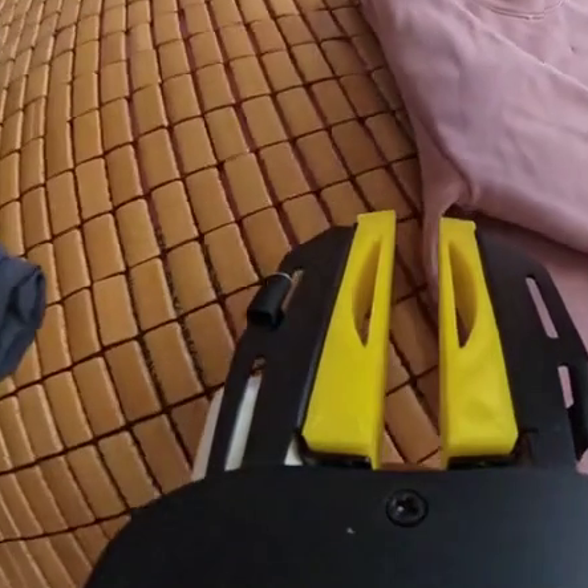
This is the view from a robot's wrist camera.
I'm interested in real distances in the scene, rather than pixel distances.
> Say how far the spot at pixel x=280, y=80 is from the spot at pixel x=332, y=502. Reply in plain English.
About 26.1 centimeters.
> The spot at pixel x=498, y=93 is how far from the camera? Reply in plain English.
About 21.3 centimeters.
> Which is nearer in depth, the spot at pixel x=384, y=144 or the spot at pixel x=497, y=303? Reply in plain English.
I'd say the spot at pixel x=497, y=303.
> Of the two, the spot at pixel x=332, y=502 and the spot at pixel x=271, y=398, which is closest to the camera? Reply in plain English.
The spot at pixel x=332, y=502, it seems.
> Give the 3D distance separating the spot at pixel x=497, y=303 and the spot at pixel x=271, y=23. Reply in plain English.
My estimate is 29.0 centimeters.
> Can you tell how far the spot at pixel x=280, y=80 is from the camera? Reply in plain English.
24.3 centimeters or so.
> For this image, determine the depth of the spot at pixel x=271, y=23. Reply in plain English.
It's 25.7 centimeters away.
